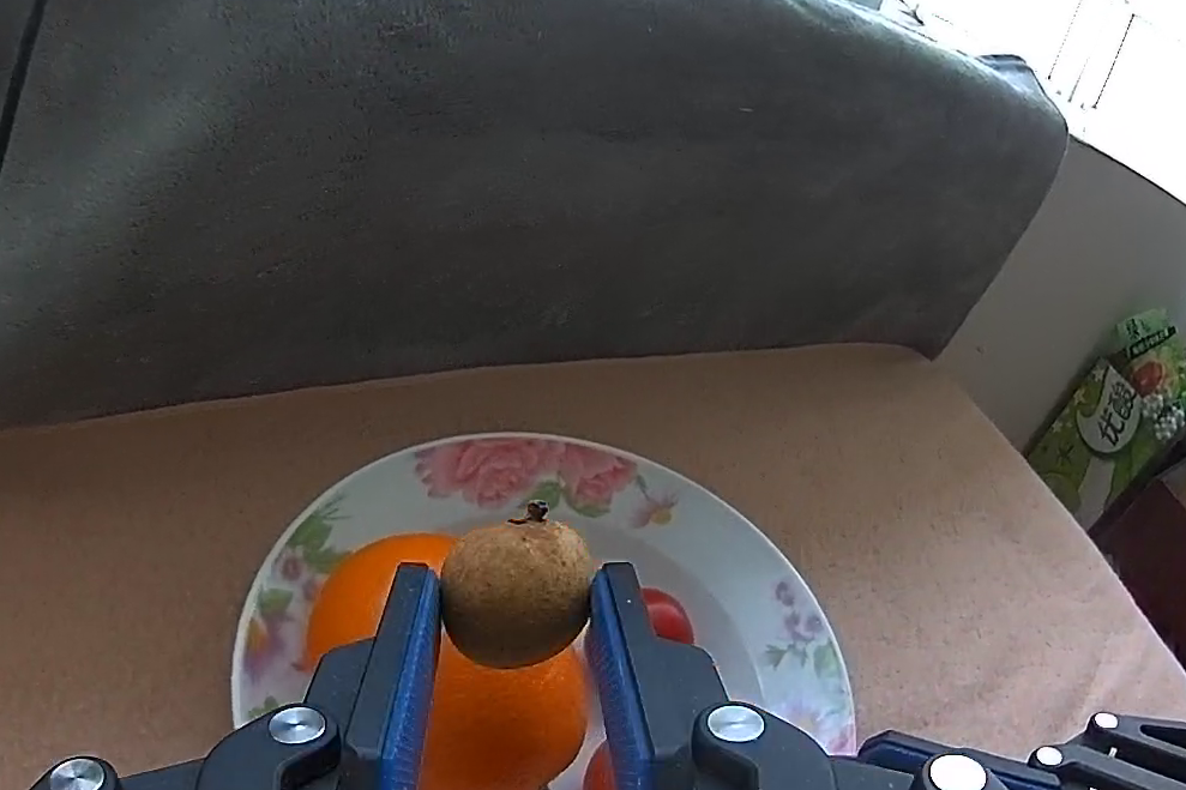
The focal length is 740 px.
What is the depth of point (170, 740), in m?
0.174
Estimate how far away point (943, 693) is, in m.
0.238
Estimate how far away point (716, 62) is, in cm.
23.3
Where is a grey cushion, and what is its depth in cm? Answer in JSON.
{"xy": [292, 138], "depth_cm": 18.9}
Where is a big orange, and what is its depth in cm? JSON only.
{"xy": [495, 715], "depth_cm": 15.1}
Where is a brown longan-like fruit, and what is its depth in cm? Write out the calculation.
Location: (516, 601)
Endpoints: (488, 526), (549, 659)
Apparent size = sqrt((549 - 488)**2 + (659 - 526)**2) = 146 px
Real size ~ 2.5 cm
Depth = focal length * real size / apparent size = 740 * 2.5 / 146 = 12.7 cm
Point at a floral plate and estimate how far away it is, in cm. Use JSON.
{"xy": [772, 567], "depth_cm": 23.3}
